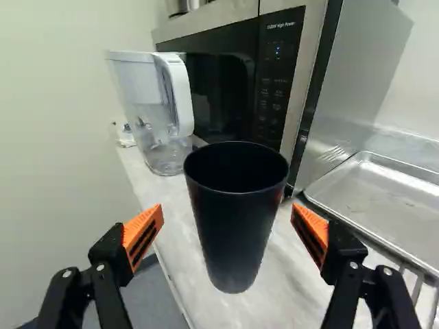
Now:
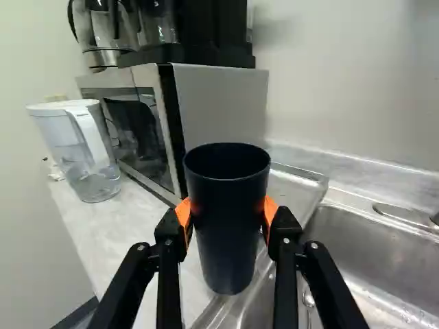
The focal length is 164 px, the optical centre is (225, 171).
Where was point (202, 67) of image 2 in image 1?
out of view
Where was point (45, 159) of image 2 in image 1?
[114, 123]
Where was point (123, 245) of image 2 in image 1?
hidden
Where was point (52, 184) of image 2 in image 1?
[120, 150]
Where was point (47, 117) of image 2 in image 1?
[130, 63]
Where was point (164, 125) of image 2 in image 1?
[303, 75]
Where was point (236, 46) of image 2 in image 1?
out of view
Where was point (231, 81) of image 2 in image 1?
[386, 23]
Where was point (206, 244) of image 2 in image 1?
moved
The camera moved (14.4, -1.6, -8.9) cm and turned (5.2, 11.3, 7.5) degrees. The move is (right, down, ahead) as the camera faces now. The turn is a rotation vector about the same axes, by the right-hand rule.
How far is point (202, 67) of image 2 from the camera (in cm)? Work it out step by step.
In image 1: out of view, so can't triangulate
Estimated depth ~ 30.5 cm
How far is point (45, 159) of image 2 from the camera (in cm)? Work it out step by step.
In image 1: (114, 123)
Lens distortion: too large to triangulate
Estimated depth ~ 60.8 cm
